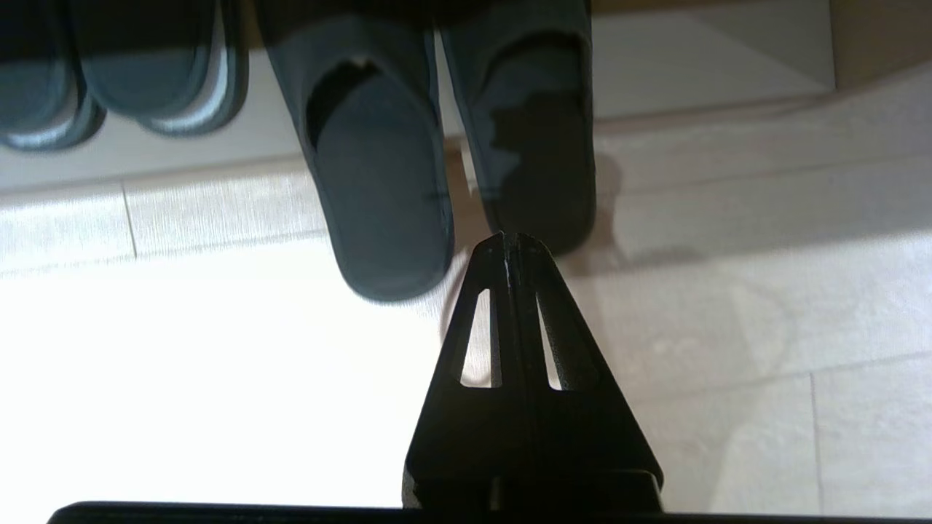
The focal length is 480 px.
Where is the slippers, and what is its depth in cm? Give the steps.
Pixel: (378, 183)
Edges: (304, 153), (442, 139)
Size in the image = sqrt((442 - 304)^2 + (153 - 139)^2) = 139 px
Actual size: about 9.7 cm
Distance from the camera = focal length * actual size / size in the image = 480 * 9.7 / 139 = 33.5 cm
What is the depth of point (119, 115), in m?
0.320
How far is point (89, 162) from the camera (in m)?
0.338
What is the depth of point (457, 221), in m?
0.432
